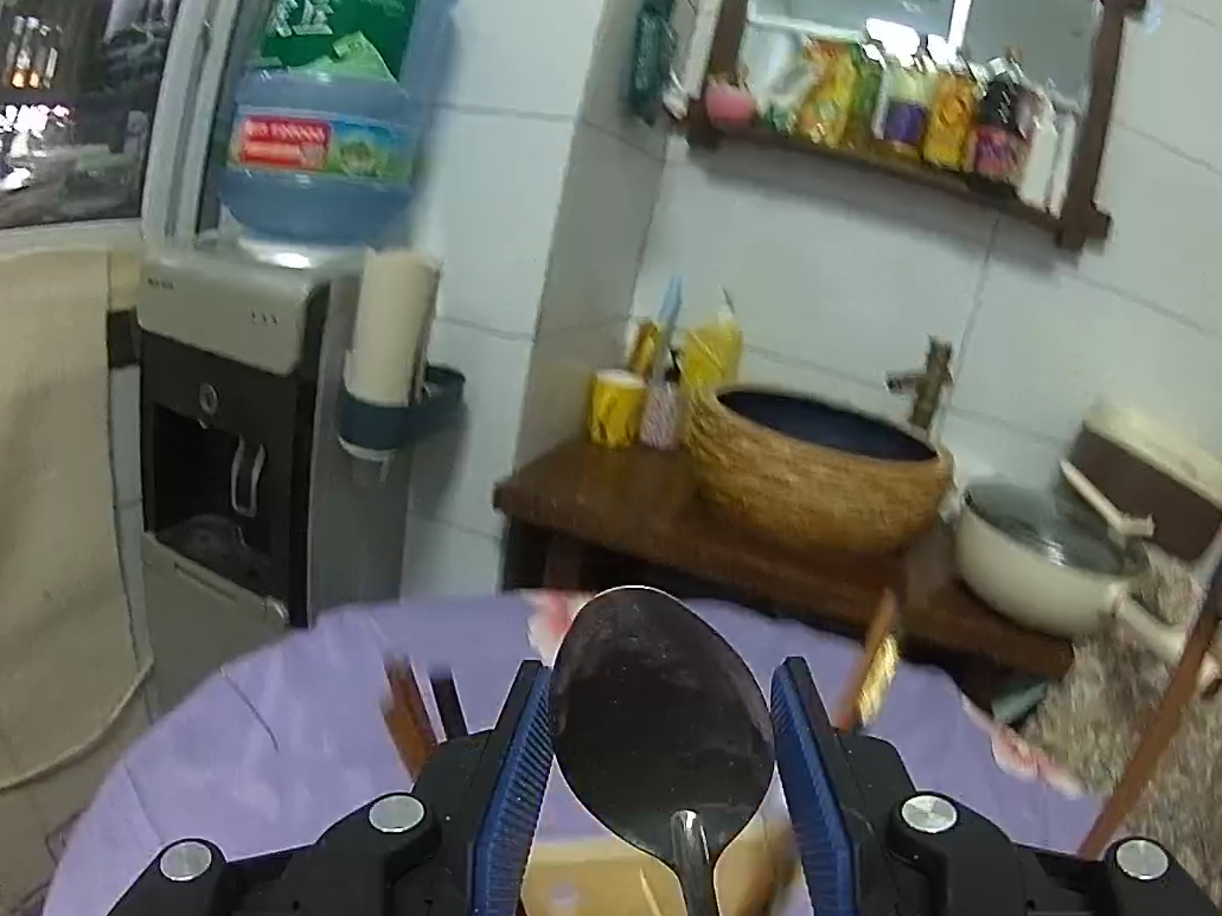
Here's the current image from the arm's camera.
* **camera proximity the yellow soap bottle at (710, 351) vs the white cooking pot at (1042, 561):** The white cooking pot.
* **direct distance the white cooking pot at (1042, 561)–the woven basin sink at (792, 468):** 13.1 in.
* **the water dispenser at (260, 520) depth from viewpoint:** 32.3 in.
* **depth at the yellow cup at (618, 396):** 46.5 in.
